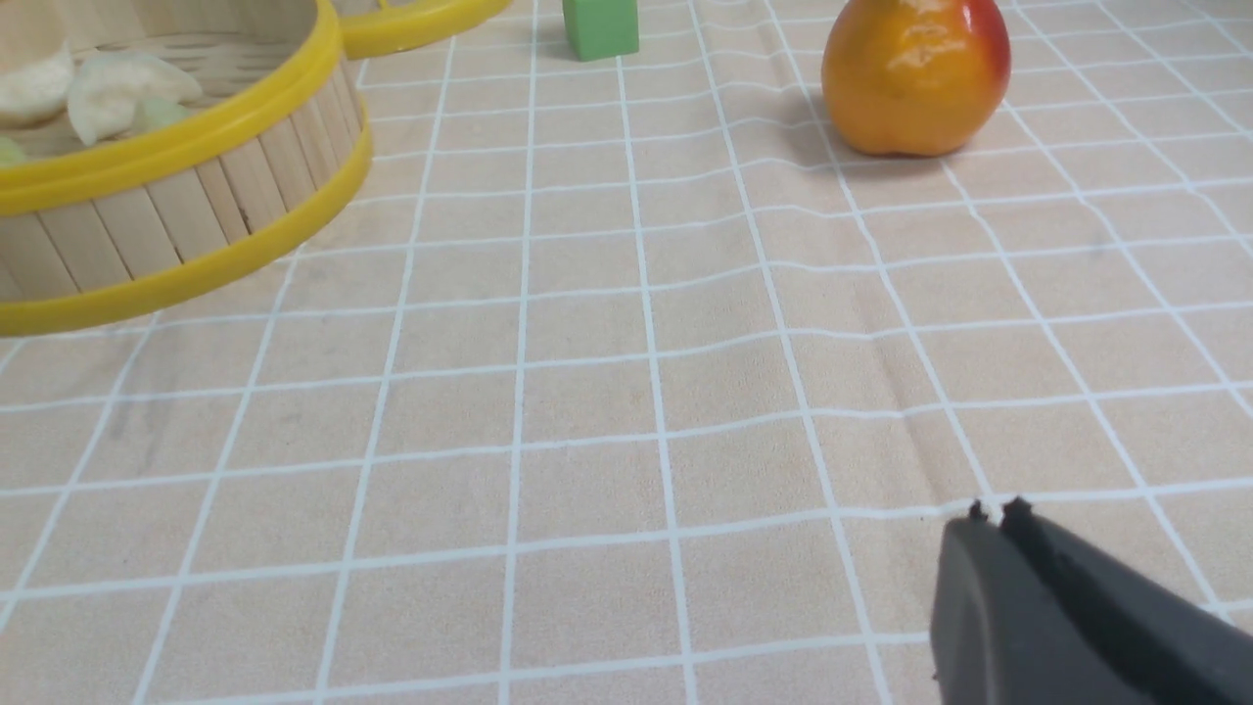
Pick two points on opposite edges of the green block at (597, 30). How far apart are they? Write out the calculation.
Actual span ≈ 4.1 cm
Edges: (566, 30), (637, 30)
Span in the image = 637 − 566 = 71 px
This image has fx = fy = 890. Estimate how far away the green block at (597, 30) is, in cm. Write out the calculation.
Depth = focal length × actual span ÷ span in the image = 890 × 4.1 ÷ 71 = 51.4 cm
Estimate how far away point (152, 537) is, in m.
0.28
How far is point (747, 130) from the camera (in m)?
0.44
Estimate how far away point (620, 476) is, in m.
0.28
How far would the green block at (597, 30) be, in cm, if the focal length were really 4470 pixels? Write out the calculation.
Depth = focal length × actual span ÷ span in the image = 4470 × 4.1 ÷ 71 = 258.1 cm
